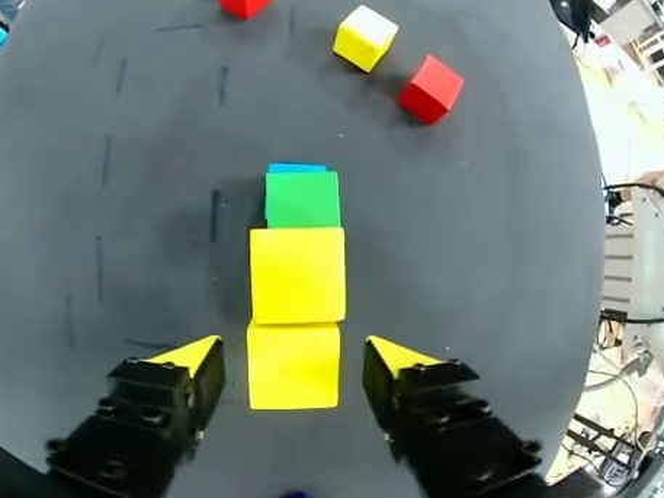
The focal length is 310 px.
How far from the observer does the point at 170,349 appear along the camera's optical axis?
0.561 feet

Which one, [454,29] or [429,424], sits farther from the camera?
[454,29]

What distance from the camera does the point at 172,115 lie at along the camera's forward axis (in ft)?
0.552

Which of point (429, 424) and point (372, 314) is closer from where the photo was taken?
point (429, 424)

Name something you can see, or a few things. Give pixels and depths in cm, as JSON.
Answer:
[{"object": "green cube", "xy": [302, 201], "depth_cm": 12.4}, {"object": "placed yellow cube", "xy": [294, 363], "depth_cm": 9.7}]

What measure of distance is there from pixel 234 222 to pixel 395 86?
14.6 centimetres

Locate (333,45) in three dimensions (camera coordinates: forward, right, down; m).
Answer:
(0.184, 0.005, -0.145)

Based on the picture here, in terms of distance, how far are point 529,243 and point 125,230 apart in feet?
0.980

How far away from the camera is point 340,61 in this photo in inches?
7.31

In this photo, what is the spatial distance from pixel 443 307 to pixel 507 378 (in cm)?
10.3

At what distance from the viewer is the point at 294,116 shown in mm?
181

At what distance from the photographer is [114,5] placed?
6.00 inches

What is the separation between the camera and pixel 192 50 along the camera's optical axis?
169 millimetres

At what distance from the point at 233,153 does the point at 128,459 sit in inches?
6.75

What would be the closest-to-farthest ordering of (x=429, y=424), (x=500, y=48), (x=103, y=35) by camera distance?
(x=429, y=424), (x=103, y=35), (x=500, y=48)

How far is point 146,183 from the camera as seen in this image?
0.167 meters

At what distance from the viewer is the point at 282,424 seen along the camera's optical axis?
184mm

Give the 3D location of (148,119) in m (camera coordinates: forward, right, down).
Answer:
(0.165, -0.122, -0.086)
